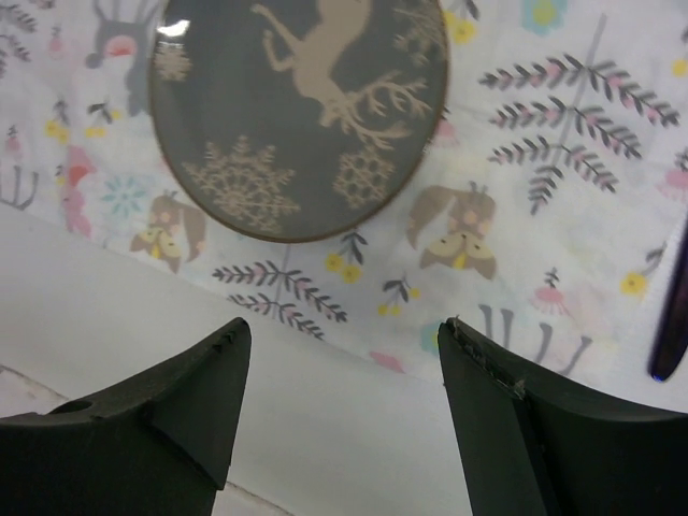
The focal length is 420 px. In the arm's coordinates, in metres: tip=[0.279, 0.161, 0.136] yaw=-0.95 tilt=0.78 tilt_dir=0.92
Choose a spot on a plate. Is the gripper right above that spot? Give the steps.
Plate: pixel (297, 108)
Going straight down, the gripper lands at: (406, 272)
Error right in the image ≈ -0.074 m
Error up in the image ≈ 0.113 m
Image right, in the arm's axes = (cos(yaw), sin(yaw)) = (cos(-0.95), sin(-0.95)) = (0.582, -0.813)
Image up, in the arm's axes = (-sin(yaw), cos(yaw)) = (0.813, 0.582)
Move = error right · image right + error up · image up = -0.074 · (0.582, -0.813) + 0.113 · (0.813, 0.582) = (0.049, 0.126) m
Target = tip + move = (0.279, 0.161) + (0.049, 0.126) = (0.328, 0.287) m
Distance to move = √(0.049² + 0.126²) = 0.135 m
Lined up (within 0.02 m)? 0.135 ≥ 0.02, so no
